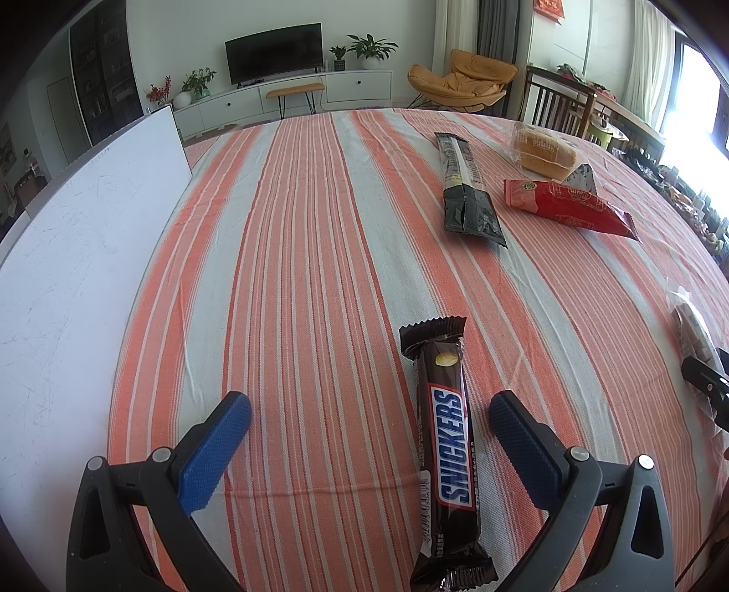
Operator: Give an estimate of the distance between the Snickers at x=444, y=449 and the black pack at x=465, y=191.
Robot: approximately 17 centimeters
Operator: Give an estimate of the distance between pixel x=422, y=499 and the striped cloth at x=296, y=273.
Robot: approximately 13 centimeters
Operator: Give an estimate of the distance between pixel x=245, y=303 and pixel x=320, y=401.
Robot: approximately 7 centimeters
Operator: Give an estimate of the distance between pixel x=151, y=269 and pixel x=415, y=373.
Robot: approximately 20 centimeters
